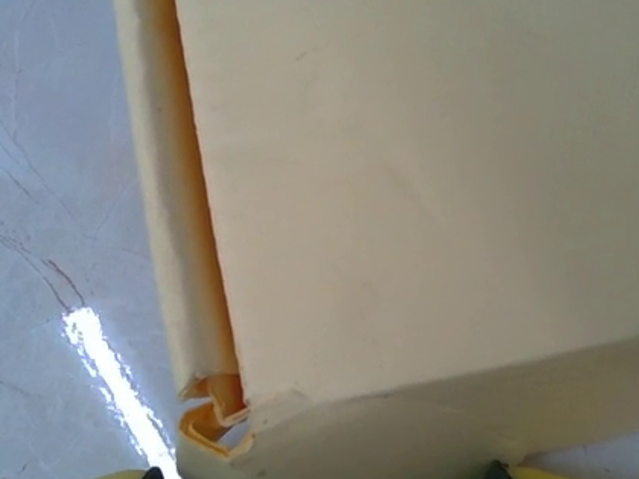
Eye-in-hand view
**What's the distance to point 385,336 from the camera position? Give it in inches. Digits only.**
2.6

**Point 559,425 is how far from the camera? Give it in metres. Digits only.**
0.082

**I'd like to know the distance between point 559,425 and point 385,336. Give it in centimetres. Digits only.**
3.4

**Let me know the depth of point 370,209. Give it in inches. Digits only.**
2.8

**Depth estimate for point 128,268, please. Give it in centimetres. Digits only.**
11.5

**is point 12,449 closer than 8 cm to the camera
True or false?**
False

